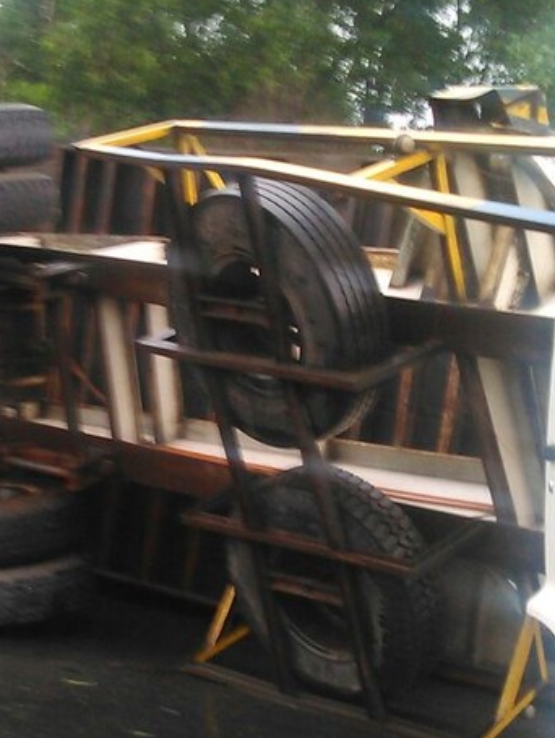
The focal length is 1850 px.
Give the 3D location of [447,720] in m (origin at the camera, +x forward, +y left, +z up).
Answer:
(7.19, -0.66, -1.38)

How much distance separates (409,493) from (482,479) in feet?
1.11

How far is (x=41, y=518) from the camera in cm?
818

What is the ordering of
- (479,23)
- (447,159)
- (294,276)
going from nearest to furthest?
1. (294,276)
2. (447,159)
3. (479,23)

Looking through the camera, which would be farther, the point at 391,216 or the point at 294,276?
the point at 391,216

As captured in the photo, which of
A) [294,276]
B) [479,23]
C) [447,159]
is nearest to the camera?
[294,276]

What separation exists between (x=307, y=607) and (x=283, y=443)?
0.83 m

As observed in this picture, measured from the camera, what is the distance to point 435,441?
756cm

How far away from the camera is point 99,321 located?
850cm

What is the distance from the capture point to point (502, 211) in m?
6.26

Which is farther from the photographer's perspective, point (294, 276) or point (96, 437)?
point (96, 437)

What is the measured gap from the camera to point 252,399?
6902 millimetres

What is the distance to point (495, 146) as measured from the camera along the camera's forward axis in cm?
764

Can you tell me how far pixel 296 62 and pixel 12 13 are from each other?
4510 mm

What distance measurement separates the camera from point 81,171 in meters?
9.43

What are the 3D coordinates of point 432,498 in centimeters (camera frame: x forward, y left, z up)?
(707, -59, -50)

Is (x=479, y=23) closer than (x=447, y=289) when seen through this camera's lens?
No

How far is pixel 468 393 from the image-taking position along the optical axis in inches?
261

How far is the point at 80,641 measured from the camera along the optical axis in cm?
849

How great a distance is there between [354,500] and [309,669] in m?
1.00

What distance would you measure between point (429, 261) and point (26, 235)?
218 centimetres

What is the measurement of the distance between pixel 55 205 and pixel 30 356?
1.07m

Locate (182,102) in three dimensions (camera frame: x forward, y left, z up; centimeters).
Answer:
(2144, 109, 304)
